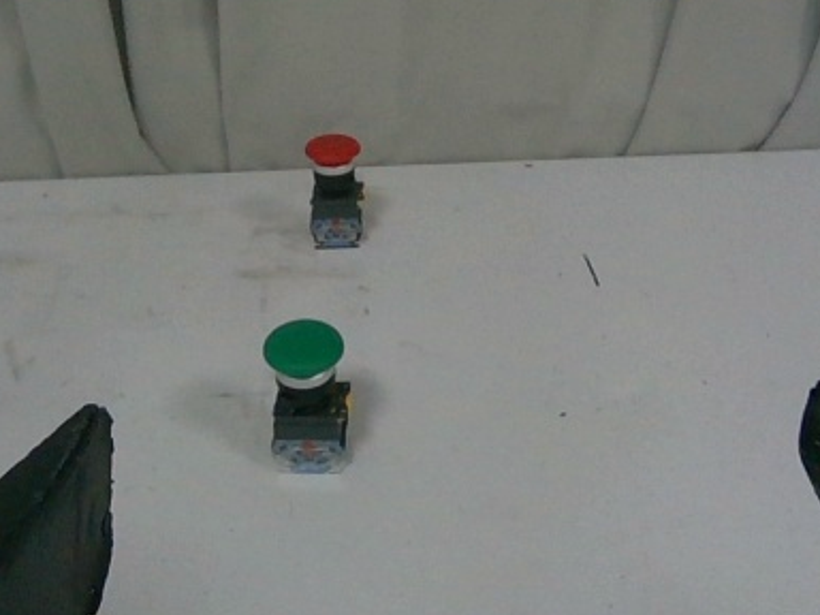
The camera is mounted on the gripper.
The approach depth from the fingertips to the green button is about 23.9 centimeters.
